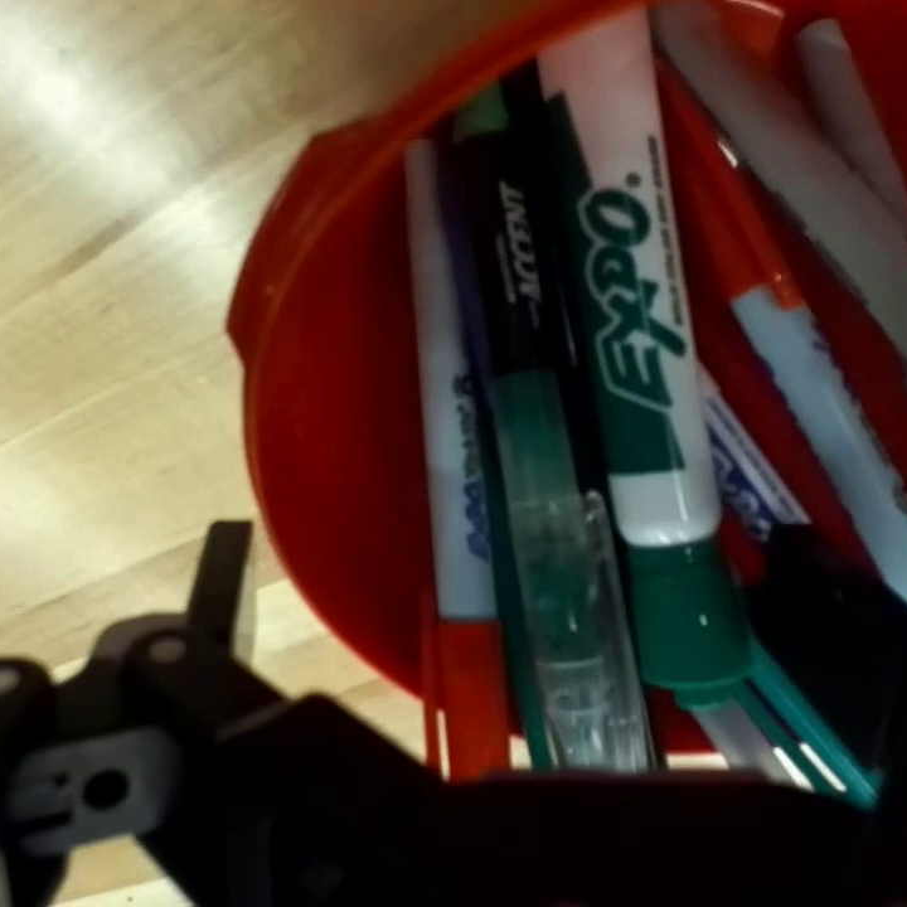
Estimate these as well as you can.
the depth at the green cap @ (693, 634)? A rough figure will do.
=> 0.14 m
